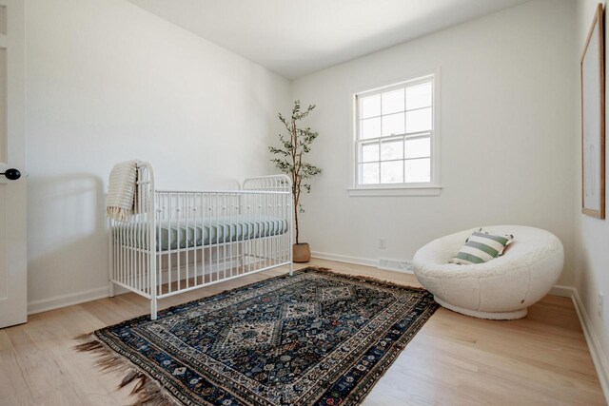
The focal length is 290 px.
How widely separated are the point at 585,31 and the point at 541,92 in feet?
1.96

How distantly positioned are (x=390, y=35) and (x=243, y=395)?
318 centimetres

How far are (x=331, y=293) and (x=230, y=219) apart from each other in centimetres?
102

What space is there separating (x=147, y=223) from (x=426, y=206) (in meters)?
2.45

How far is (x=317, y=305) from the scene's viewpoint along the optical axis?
6.72 feet

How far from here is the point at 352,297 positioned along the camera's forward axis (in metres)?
2.22

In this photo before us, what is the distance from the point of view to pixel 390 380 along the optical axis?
4.01 feet

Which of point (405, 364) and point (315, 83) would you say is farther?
point (315, 83)

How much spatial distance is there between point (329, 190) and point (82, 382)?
2866mm

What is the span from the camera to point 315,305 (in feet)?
6.72

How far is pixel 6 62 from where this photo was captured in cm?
173

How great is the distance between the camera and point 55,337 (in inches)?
63.7

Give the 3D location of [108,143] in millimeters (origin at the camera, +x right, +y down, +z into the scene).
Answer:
(-1540, -470, 2309)

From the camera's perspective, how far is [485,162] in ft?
8.58

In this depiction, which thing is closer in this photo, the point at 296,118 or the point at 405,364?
the point at 405,364

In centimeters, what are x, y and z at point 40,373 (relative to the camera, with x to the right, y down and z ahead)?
(-114, 74, 127)

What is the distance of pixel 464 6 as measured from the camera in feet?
8.12

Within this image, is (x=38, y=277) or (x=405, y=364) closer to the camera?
(x=405, y=364)

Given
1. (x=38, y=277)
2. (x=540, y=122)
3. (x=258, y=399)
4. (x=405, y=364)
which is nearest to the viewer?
(x=258, y=399)

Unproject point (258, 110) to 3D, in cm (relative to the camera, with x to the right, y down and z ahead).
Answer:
(-56, -113, 360)

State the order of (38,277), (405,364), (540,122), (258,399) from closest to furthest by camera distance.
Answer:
(258,399) → (405,364) → (38,277) → (540,122)

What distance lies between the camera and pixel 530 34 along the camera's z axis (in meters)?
2.41

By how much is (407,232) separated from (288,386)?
2.23m
